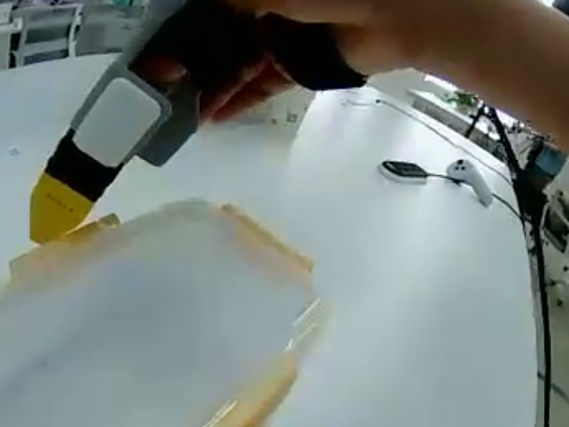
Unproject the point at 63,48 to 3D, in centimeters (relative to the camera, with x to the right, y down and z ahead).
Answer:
(-173.2, -142.1, 217.0)

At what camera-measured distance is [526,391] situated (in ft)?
0.790

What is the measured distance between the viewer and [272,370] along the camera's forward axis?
20.0 cm

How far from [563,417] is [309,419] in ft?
6.810

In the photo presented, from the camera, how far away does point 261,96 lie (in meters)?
0.167

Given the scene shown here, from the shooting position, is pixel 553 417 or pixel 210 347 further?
pixel 553 417

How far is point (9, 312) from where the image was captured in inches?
6.59

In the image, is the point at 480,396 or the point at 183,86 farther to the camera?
the point at 480,396

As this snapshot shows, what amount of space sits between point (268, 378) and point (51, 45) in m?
3.014

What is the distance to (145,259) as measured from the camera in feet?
0.810

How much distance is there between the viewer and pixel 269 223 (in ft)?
1.101

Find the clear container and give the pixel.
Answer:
[121, 365]

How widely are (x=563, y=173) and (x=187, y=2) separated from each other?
136.33 inches

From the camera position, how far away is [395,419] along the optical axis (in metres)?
0.190

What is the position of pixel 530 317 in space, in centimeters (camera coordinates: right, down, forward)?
(31.7, 11.7, 35.2)

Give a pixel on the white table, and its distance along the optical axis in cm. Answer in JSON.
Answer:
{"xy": [426, 315], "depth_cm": 29.0}

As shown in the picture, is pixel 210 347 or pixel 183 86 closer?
pixel 183 86

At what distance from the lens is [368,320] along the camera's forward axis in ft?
0.864

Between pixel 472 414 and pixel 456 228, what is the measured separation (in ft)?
1.086
